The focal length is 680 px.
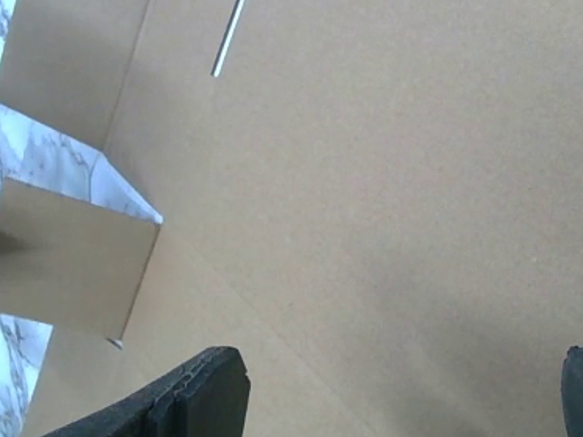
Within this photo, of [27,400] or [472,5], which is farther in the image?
[27,400]

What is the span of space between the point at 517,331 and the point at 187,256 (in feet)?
0.494

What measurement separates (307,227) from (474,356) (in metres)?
0.076

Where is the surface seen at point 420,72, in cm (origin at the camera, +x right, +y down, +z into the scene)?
(3.7, -4.1, 19.3)

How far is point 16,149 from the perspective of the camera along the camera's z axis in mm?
430

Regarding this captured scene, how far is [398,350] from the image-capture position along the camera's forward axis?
186mm

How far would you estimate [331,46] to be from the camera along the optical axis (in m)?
0.225

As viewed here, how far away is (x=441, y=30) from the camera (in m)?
0.189

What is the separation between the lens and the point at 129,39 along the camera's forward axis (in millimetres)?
330

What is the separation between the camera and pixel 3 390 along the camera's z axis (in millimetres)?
409

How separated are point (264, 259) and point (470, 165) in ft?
0.289

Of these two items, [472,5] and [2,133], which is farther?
[2,133]

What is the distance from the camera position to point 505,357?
159mm

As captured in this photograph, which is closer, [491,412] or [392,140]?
[491,412]

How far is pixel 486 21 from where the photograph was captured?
0.177m

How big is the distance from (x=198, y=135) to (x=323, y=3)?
0.253 feet

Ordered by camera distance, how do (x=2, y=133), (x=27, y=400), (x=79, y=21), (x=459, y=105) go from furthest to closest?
(x=2, y=133)
(x=27, y=400)
(x=79, y=21)
(x=459, y=105)

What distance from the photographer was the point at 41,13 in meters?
0.343

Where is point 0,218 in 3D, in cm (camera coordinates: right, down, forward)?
(-10.4, 0.1, 27.4)

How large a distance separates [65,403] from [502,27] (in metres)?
0.267

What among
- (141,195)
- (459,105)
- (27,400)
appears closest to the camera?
(459,105)

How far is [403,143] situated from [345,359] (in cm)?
6.6

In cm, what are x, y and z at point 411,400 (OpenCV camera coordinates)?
(3.2, 4.9, 17.9)
